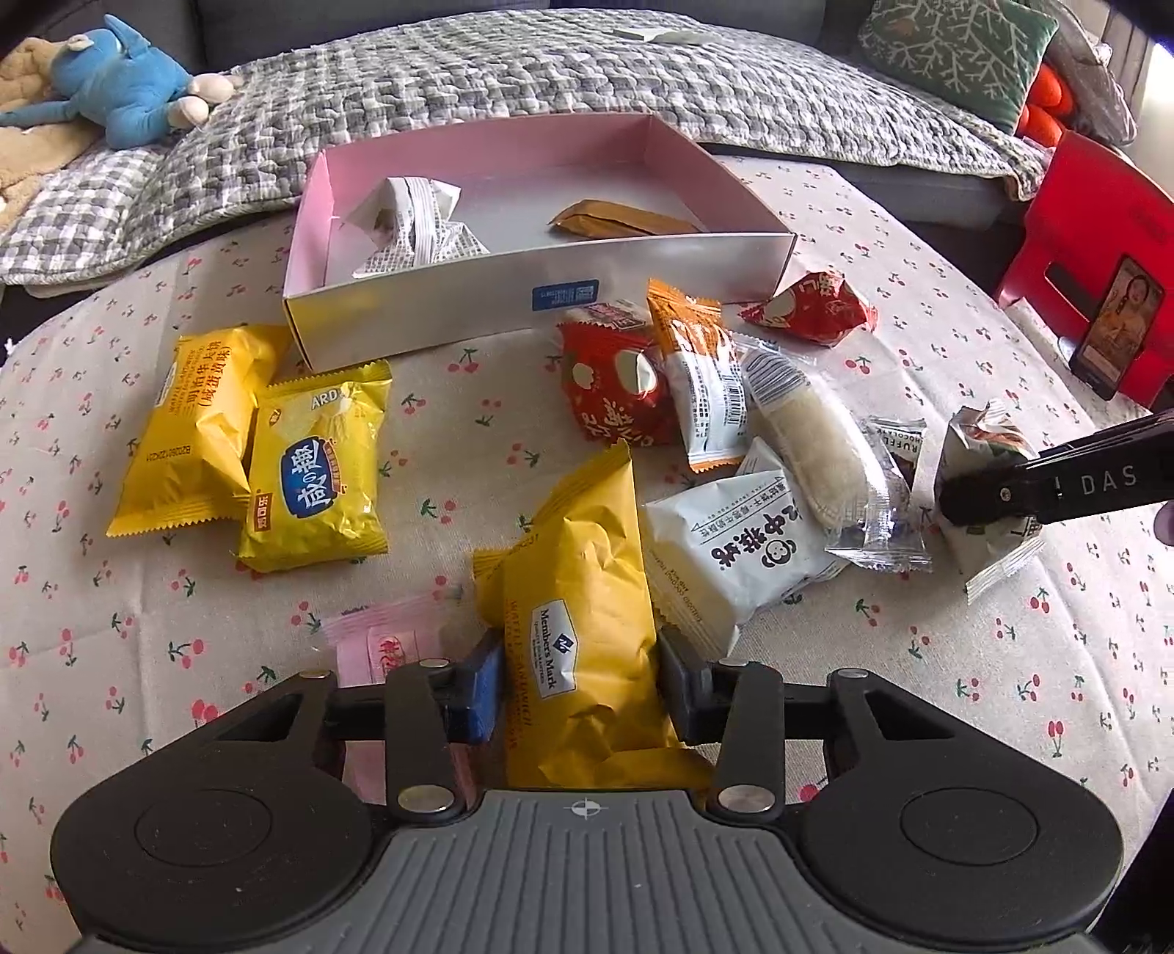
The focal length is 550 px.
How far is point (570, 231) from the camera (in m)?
0.306
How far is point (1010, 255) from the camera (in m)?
0.690
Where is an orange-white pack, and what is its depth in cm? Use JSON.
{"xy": [700, 385], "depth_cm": 19.5}
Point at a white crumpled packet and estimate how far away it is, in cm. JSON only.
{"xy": [414, 220], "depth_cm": 23.4}
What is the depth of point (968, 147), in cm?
49.0
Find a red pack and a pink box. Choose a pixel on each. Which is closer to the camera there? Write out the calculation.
Red pack: at (613, 385), depth: about 18.9 cm
Pink box: at (411, 312), depth: about 22.4 cm
Compare the depths: 18.9 < 22.4
Answer: red pack
